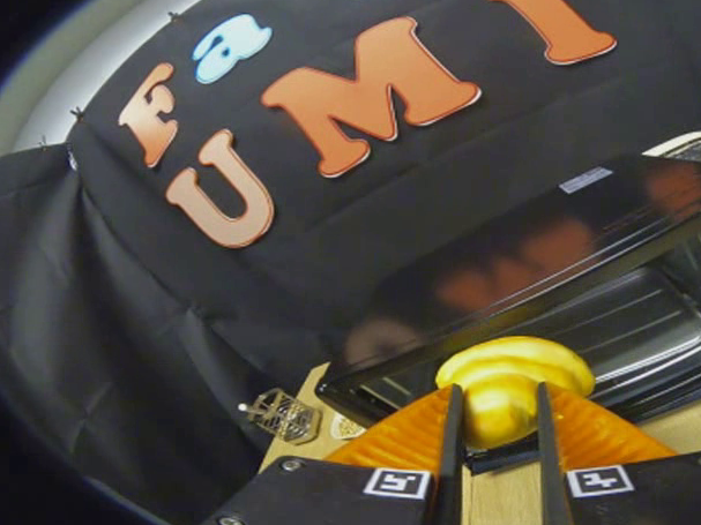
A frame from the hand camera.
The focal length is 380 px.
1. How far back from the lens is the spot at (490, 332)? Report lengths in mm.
208 millimetres
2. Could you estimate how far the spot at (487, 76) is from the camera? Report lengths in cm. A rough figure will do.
62 centimetres
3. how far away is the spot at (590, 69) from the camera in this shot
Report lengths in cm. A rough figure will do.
55 centimetres
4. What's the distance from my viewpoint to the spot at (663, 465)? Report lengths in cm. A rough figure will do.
5 centimetres
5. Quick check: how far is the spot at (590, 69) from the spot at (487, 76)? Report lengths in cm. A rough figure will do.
21 centimetres
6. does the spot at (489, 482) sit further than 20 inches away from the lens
No
